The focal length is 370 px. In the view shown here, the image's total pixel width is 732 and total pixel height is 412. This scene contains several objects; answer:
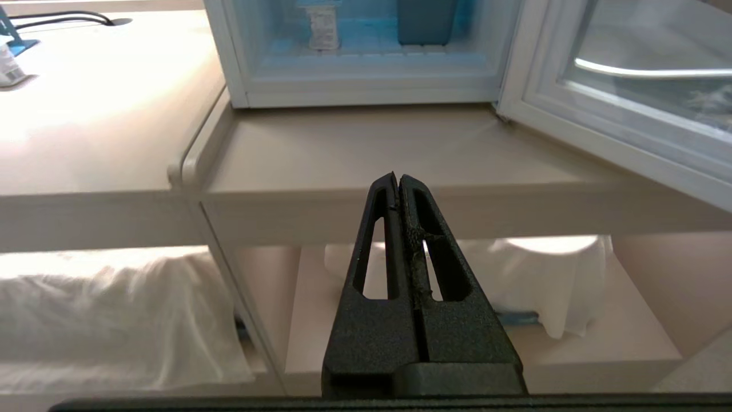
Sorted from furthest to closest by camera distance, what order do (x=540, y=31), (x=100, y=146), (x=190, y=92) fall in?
(x=190, y=92)
(x=100, y=146)
(x=540, y=31)

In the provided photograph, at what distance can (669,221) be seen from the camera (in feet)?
1.510

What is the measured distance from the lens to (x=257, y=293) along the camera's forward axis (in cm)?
58.6

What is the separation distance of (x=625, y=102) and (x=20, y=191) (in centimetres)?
64.6

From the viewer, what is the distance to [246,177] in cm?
41.1

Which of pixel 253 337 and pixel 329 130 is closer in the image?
pixel 329 130

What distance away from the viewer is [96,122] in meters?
0.505

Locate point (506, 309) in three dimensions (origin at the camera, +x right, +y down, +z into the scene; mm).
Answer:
(290, 212, 772)

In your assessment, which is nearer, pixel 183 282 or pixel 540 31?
pixel 540 31

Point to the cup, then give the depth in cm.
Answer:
(322, 26), 50.9 cm

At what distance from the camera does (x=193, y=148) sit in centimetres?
41.1

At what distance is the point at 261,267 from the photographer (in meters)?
0.609

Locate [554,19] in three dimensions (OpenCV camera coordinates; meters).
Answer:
(0.190, -0.190, 0.374)

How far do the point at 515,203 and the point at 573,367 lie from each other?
555mm

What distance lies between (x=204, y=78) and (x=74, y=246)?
1.022ft

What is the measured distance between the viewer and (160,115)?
51.5 centimetres

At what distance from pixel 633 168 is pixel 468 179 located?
163 mm

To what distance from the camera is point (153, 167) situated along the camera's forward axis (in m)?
0.427
